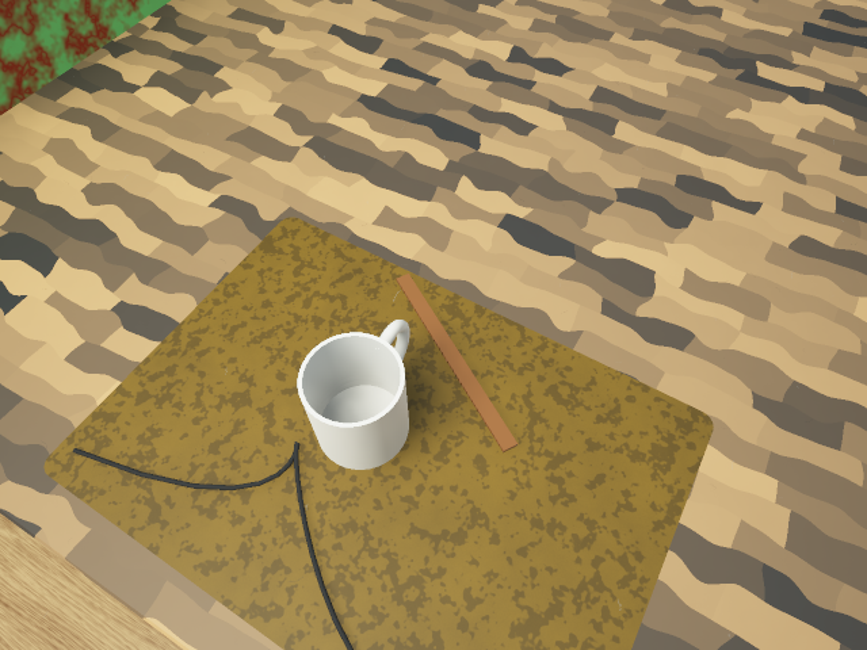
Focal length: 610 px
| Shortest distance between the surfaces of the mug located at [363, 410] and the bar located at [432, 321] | 37 millimetres |
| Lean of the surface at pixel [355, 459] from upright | 0° |
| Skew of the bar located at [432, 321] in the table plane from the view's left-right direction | 62° |
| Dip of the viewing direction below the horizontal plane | 57° |
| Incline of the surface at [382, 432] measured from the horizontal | 90° |
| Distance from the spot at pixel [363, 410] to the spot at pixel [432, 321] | 102 millimetres |
